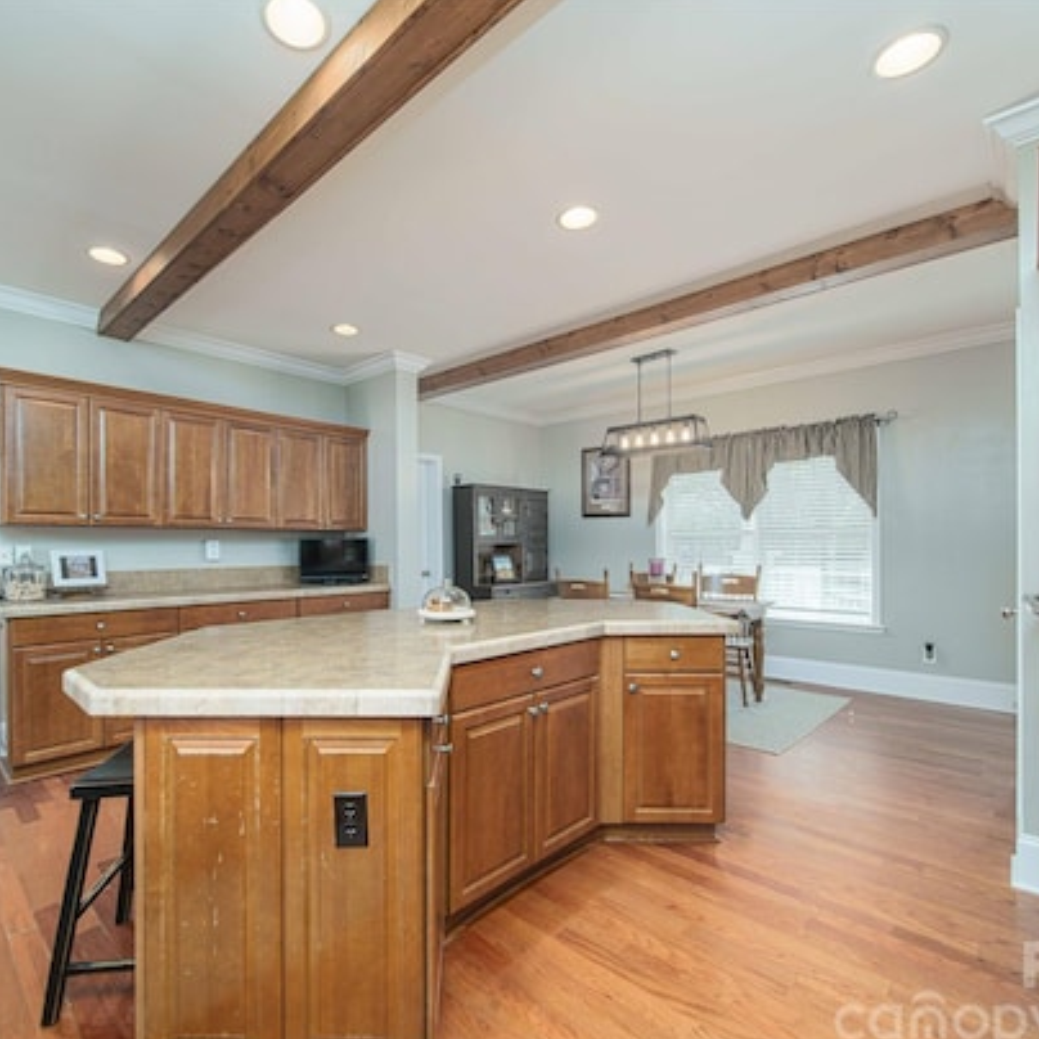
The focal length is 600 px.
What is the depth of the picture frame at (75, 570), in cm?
357.1
